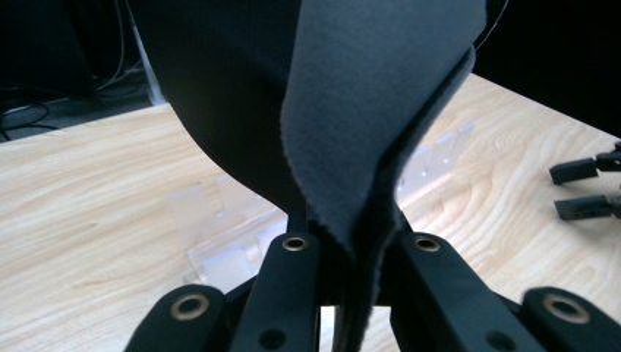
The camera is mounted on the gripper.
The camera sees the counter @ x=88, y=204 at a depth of 29.8 centimeters.
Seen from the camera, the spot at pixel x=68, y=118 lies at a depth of 139.0 centimeters.
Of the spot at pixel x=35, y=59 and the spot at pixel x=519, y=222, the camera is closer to the spot at pixel x=519, y=222.
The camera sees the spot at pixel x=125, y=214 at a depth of 29.3 centimeters.
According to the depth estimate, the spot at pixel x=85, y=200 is 30.2 centimeters from the camera.
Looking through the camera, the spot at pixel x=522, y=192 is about 35.5 centimeters away.
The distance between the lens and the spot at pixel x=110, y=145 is 36.2 centimeters.
